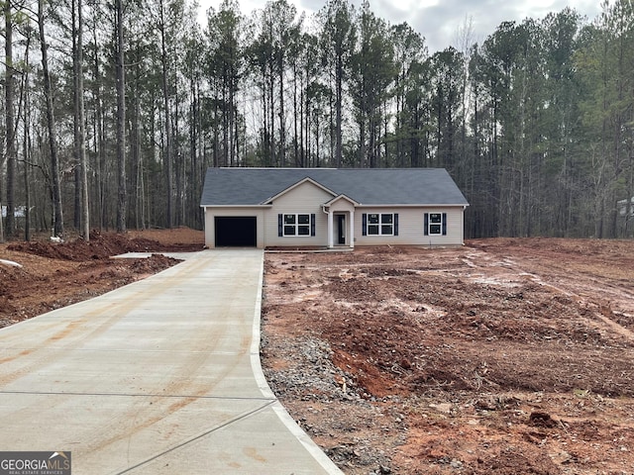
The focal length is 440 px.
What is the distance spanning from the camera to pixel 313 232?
78.4ft

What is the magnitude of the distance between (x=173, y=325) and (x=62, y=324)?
168cm

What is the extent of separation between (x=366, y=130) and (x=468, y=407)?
34.1 meters

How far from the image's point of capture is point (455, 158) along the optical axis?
40.0 metres

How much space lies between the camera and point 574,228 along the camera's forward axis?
37500 millimetres

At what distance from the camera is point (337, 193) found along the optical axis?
2416 centimetres

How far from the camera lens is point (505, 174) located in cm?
3634

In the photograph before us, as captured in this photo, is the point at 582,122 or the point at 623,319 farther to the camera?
the point at 582,122

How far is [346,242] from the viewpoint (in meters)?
24.2

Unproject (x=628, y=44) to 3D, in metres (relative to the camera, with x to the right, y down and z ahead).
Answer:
(19.56, -12.16, 27.39)

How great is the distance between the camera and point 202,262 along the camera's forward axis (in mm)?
16031

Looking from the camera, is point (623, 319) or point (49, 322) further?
point (623, 319)

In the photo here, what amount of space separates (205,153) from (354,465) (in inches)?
1611

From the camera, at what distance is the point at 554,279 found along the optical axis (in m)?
13.2

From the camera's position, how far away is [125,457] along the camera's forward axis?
9.72 ft

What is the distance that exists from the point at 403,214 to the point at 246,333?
63.3 ft

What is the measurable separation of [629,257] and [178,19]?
29.8 metres

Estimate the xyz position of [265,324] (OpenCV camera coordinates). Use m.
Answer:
(-0.86, 1.46, 7.35)

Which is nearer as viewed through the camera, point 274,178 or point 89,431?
point 89,431

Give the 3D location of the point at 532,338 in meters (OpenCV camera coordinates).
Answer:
(3.58, 1.69, 7.25)

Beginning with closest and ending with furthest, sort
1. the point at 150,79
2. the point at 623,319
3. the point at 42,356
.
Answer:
the point at 42,356 → the point at 623,319 → the point at 150,79

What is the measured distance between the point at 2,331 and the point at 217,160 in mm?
31605

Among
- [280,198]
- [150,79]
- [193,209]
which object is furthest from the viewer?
[193,209]
